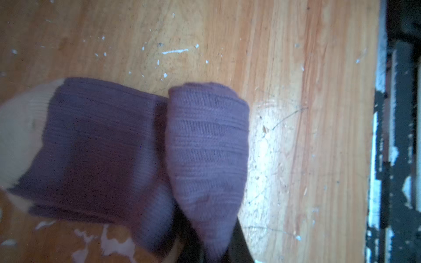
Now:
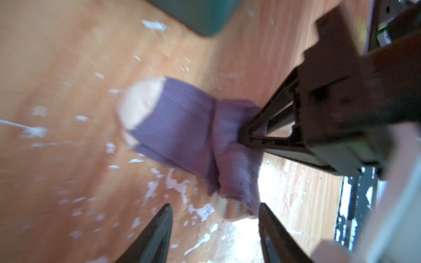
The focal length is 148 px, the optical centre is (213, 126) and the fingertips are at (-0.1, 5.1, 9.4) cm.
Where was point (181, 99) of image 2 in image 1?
[96, 111]
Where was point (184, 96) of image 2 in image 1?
[102, 106]
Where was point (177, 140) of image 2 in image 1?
[103, 181]
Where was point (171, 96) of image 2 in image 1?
[78, 110]
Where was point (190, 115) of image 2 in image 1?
[119, 135]
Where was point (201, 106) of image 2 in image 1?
[135, 115]
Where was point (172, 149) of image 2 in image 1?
[97, 198]
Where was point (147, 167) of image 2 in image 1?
[66, 229]
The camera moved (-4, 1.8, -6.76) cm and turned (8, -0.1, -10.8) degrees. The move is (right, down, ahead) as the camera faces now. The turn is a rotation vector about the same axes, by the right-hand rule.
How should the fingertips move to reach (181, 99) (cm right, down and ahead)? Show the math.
In image 1: (96, 111)
Lens distortion: small
Without the rotation = (96, 111) rotated by (-8, 0.1, 10.8) degrees = (101, 110)
Shift in x = 101 - 181 = -80 px
Pixels from centre = 101 - 213 = -112 px
Depth = (focal length * move right - pixels from centre * move ahead) / shift = (148 * (-4) - (-112) * (-6.76)) / (-80) = (-592 - 757.12) / (-80) = -1349.12 / (-80) = 16.9 cm
Right of the camera ≈ -3.8 cm
Down from the camera ≈ -3.0 cm
From the fingertips = (right, down, depth) - fingertips = (-3.8, -3.0, 16.9) - (-0.1, 5.1, 9.4) = (-3.7, -8.1, 7.5) cm
Between the fingers? no
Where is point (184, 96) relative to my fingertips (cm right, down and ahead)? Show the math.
In image 1: (102, 106)
Lens distortion: small
Without the rotation = (102, 106) rotated by (-8, 0.1, 10.8) degrees = (108, 107)
Shift in x = 108 - 184 = -76 px
Pixels from centre = 108 - 213 = -105 px
Depth = (focal length * move right - pixels from centre * move ahead) / shift = (148 * (-4) - (-105) * (-6.76)) / (-76) = (-592 - 709.8) / (-76) = -1301.8 / (-76) = 17.1 cm
Right of the camera ≈ -3.3 cm
Down from the camera ≈ -3.2 cm
From the fingertips = (right, down, depth) - fingertips = (-3.3, -3.2, 17.1) - (-0.1, 5.1, 9.4) = (-3.2, -8.3, 7.7) cm
Between the fingers? no
